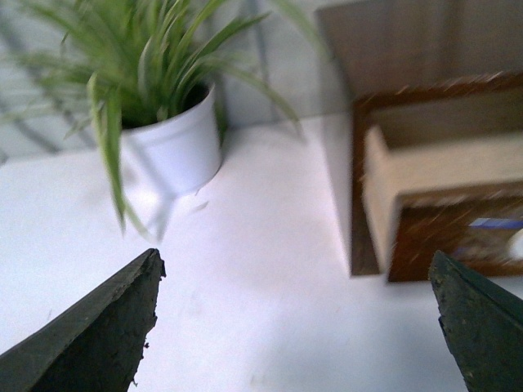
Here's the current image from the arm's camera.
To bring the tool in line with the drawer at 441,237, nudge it right.
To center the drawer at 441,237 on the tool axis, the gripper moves 9.7 cm right and 4.8 cm down.
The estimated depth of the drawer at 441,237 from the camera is 19.2 cm.
